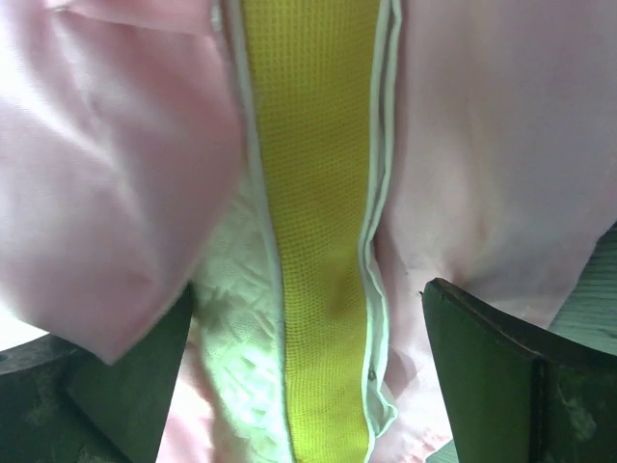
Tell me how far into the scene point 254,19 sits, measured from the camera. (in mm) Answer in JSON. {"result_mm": 88}
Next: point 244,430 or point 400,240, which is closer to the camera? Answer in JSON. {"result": "point 400,240"}
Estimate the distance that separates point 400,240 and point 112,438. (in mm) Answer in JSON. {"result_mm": 98}
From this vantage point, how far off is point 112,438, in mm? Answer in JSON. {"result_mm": 90}
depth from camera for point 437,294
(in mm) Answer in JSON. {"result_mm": 131}
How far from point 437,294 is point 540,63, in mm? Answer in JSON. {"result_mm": 70}
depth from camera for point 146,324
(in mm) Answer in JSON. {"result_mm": 105}
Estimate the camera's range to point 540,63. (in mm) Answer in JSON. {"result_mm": 98}
